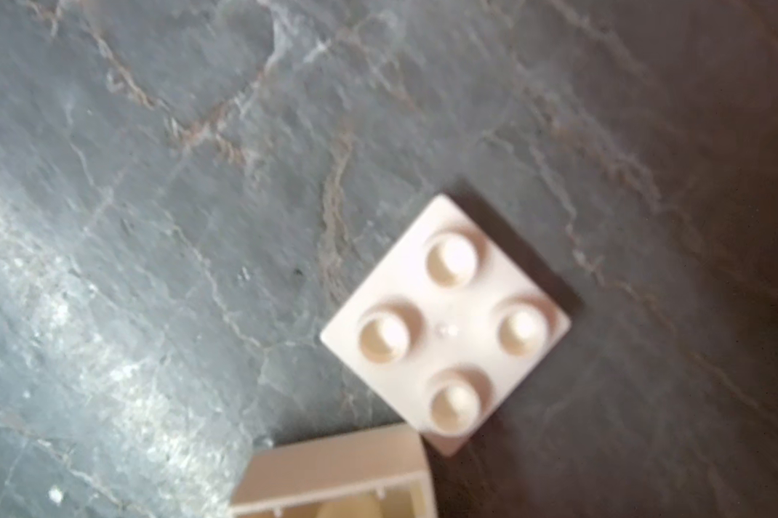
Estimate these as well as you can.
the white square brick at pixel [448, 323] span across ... 3 cm
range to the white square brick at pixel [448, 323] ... 9 cm
